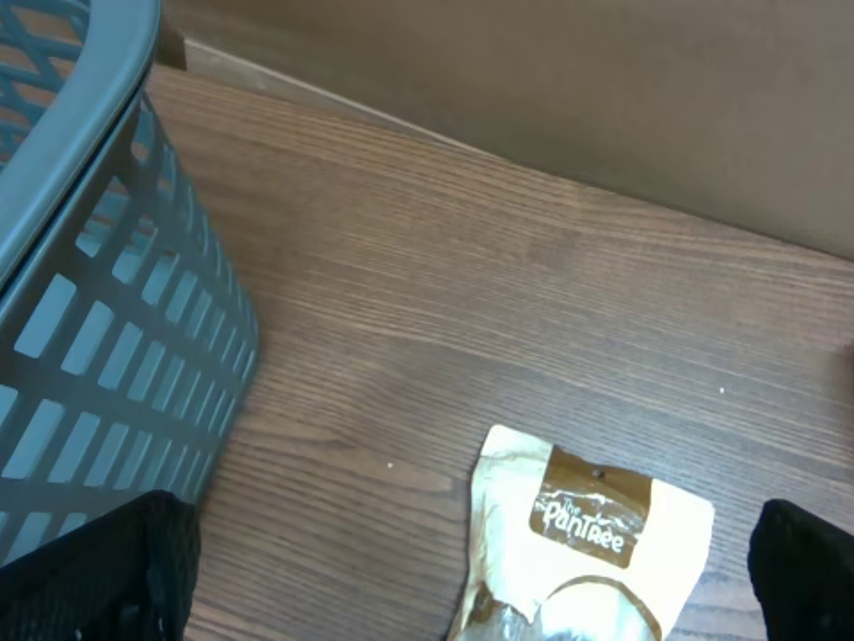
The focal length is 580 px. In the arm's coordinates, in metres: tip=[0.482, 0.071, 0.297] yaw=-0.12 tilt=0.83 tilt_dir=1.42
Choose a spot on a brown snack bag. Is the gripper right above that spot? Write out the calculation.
Brown snack bag: pixel (591, 535)
Spot straight below the gripper: (450, 545)
Offset right in the image ≈ 0.086 m
Offset up in the image ≈ 0.006 m
Image right, in the arm's axes = (cos(yaw), sin(yaw)) = (cos(-0.12), sin(-0.12)) = (0.993, -0.120)
Image up, in the arm's axes = (-sin(yaw), cos(yaw)) = (0.120, 0.993)
Move = offset right × image right + offset up × image up = 0.086 × (0.993, -0.120) + 0.006 × (0.120, 0.993) = (0.086, -0.004) m
Goal = tip + move = (0.482, 0.071) + (0.086, -0.004) = (0.568, 0.067) m
Distance to move = √(0.086² + (-0.004)²) = 0.086 m
Lined up (within 0.02 m)? 0.086 ≥ 0.02, so no
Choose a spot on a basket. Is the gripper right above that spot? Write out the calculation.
Basket: pixel (77, 321)
Spot straight below the gripper: (450, 545)
Offset right in the image ≈ -0.125 m
Offset up in the image ≈ 0.065 m
Image right, in the arm's axes = (cos(yaw), sin(yaw)) = (cos(-0.12), sin(-0.12)) = (0.993, -0.120)
Image up, in the arm's axes = (-sin(yaw), cos(yaw)) = (0.120, 0.993)
Move = offset right × image right + offset up × image up = -0.125 × (0.993, -0.120) + 0.065 × (0.120, 0.993) = (-0.116, 0.080) m
Goal = tip + move = (0.482, 0.071) + (-0.116, 0.080) = (0.366, 0.151) m
Distance to move = √((-0.116)² + 0.080²) = 0.141 m
Lined up (within 0.02 m)? 0.141 ≥ 0.02, so no
